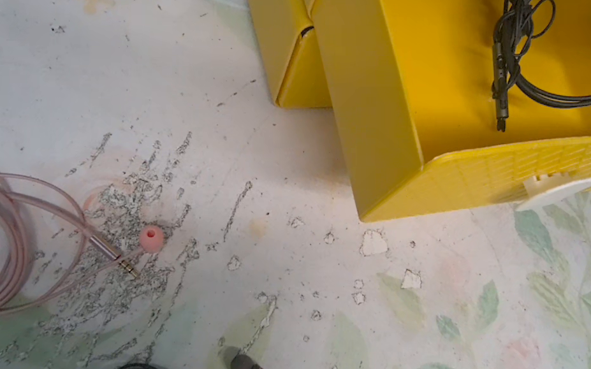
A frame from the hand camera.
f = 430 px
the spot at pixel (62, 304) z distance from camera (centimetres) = 22
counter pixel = (471, 350)
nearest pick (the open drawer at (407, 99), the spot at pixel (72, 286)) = open drawer at (407, 99)
